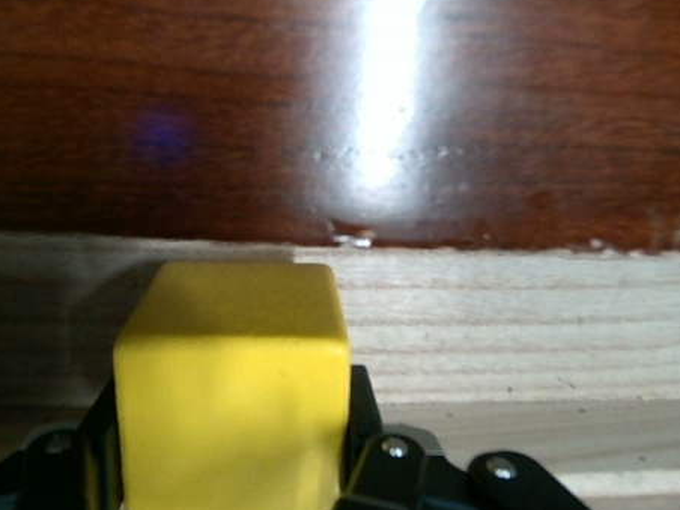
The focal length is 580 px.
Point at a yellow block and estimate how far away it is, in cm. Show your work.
Location: (232, 366)
Edges: (118, 401), (348, 401)
Size in pixels = 348 - 118 = 230 px
Actual size: about 4.8 cm
Depth = focal length * actual size / size in pixels = 580 * 4.8 / 230 = 12.1 cm
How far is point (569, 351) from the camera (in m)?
0.208
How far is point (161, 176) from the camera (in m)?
0.089
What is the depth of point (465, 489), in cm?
10.8
